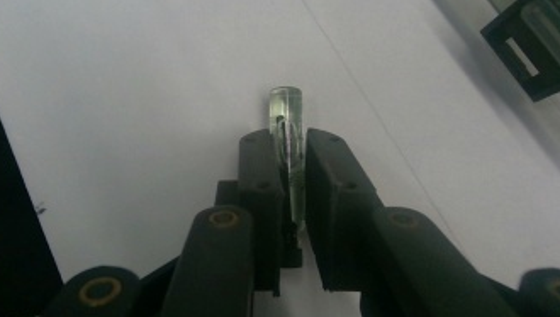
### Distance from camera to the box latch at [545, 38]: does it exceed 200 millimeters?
nope

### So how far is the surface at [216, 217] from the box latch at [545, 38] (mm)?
94 millimeters

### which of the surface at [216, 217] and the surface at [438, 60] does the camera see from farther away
the surface at [438, 60]

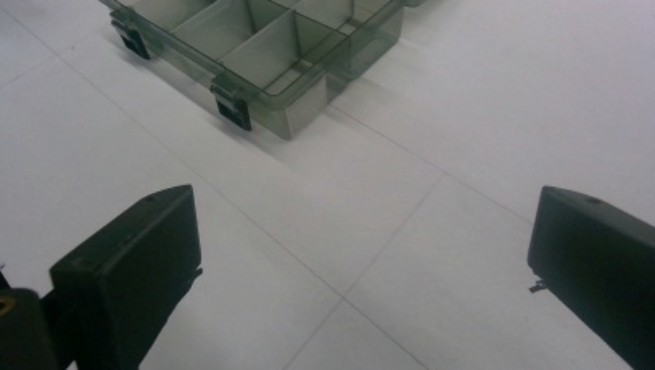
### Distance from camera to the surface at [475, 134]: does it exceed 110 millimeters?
yep

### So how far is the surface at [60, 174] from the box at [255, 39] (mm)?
151 millimeters

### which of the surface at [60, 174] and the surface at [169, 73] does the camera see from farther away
the surface at [169, 73]

